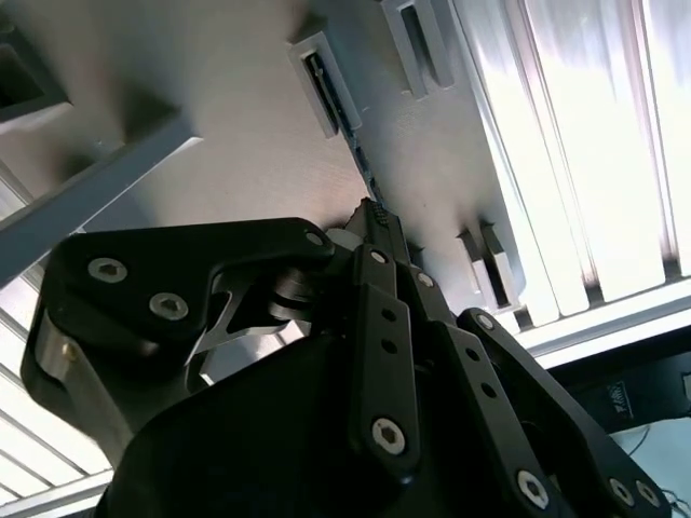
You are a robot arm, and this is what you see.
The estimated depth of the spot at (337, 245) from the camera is 131 mm.
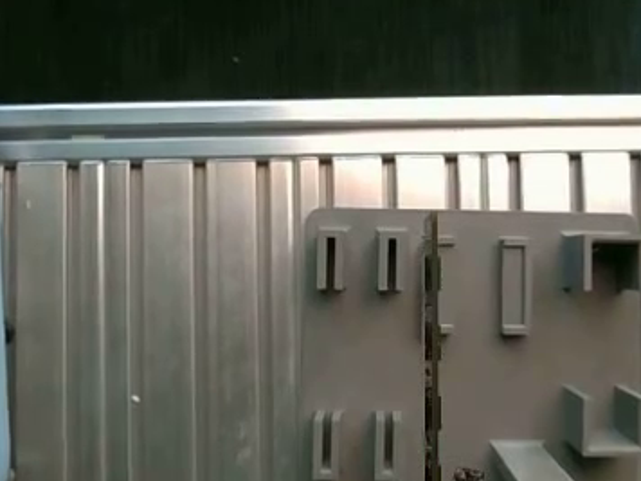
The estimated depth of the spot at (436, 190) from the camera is 443 mm.
